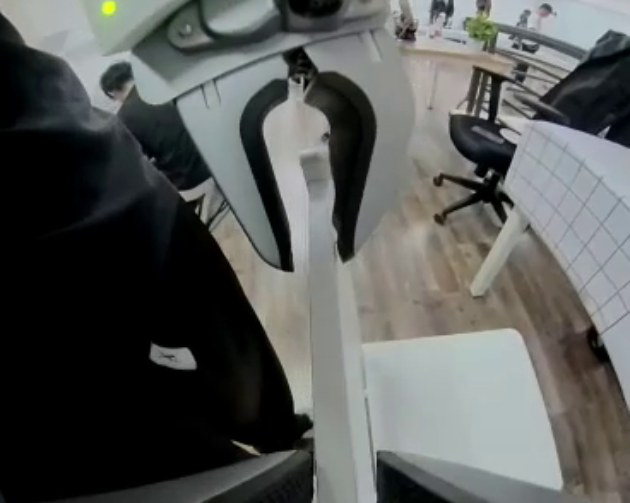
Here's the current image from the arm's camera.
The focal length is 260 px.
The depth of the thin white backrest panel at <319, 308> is 127 mm.
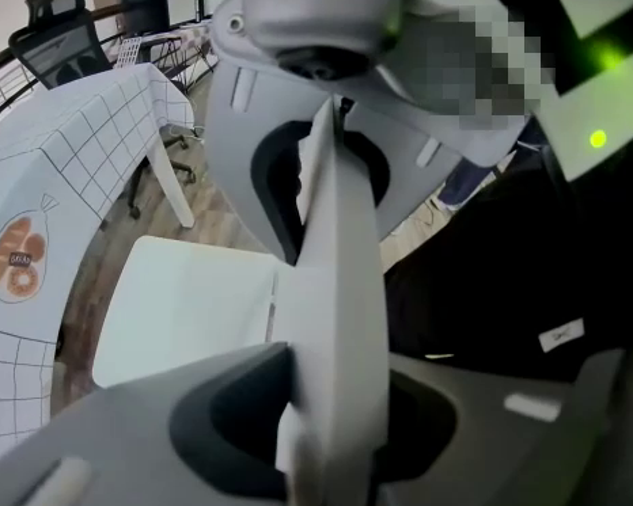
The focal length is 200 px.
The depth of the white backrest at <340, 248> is 85 mm.
